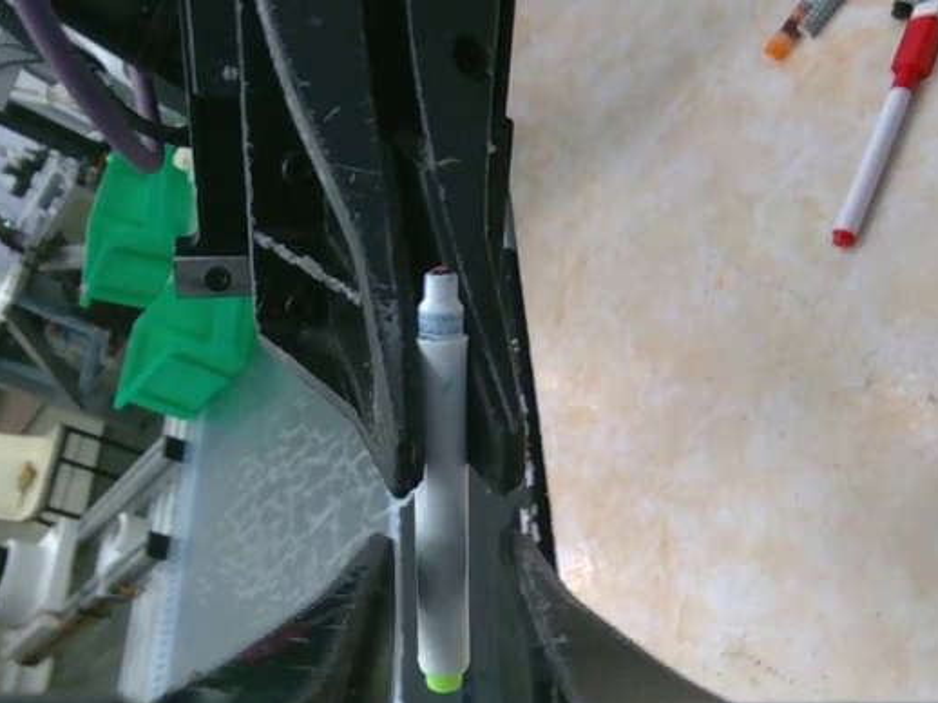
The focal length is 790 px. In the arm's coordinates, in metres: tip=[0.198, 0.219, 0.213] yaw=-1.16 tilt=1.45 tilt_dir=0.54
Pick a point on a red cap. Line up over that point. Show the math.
Red cap: at (915, 55)
Spot straight below the gripper: (880, 700)
Error right in the image ≈ 0.087 m
Error up in the image ≈ 0.251 m
Image right, in the arm's axes = (cos(yaw), sin(yaw)) = (cos(-1.16), sin(-1.16)) = (0.399, -0.917)
Image up, in the arm's axes = (-sin(yaw), cos(yaw)) = (0.917, 0.399)
Move = error right × image right + error up × image up = 0.087 × (0.399, -0.917) + 0.251 × (0.917, 0.399) = (0.265, 0.020) m
Target = tip + move = (0.198, 0.219) + (0.265, 0.020) = (0.463, 0.239) m
Length of the move = √(0.265² + 0.020²) = 0.266 m
Lined up already (within 0.02 m)? 0.266 ≥ 0.02, so no
